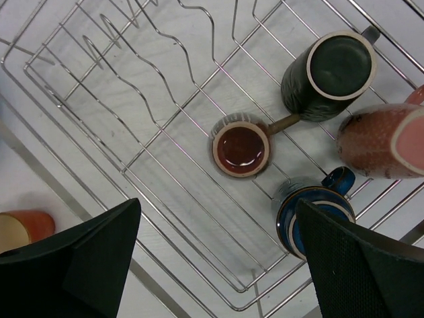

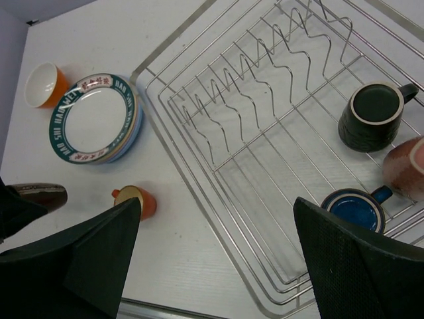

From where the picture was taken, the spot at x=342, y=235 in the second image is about 88 millimetres away.
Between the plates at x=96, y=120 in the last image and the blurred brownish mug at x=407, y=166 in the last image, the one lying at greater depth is the plates.
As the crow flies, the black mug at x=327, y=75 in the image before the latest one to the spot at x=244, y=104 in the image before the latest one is 122 millimetres.
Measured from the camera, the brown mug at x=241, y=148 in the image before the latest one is 192 millimetres away.
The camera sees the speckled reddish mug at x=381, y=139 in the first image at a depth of 184 millimetres.
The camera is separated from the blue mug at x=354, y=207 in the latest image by 260 millimetres.
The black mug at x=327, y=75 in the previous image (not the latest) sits 187 millimetres from the camera.
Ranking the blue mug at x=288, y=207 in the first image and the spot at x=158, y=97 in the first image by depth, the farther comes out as the spot at x=158, y=97 in the first image.
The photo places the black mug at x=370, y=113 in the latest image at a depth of 269 millimetres.
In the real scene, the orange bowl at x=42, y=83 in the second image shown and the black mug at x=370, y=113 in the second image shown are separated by 720 millimetres, point to point.
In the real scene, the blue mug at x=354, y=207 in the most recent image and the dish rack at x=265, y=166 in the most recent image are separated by 168 millimetres, point to point.
